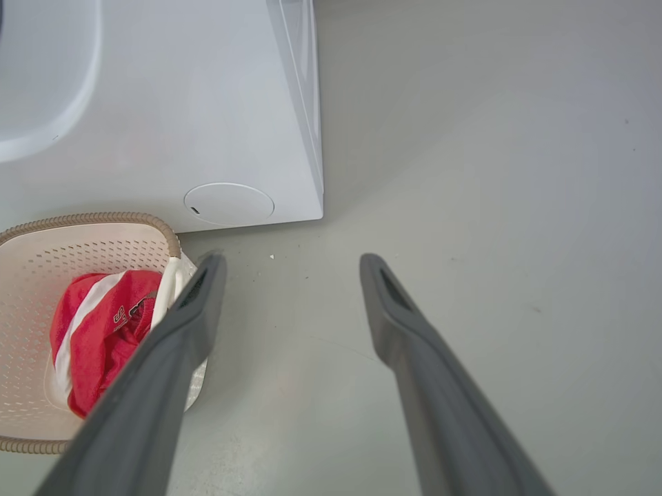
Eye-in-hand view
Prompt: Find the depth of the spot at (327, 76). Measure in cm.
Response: 62 centimeters

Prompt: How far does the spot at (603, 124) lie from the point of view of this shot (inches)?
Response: 20 inches

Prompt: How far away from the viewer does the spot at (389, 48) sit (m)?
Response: 0.63 meters

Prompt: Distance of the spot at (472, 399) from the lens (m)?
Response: 0.07 meters

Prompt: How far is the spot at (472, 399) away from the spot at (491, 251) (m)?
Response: 0.42 meters

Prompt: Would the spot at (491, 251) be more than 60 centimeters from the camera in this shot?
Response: no

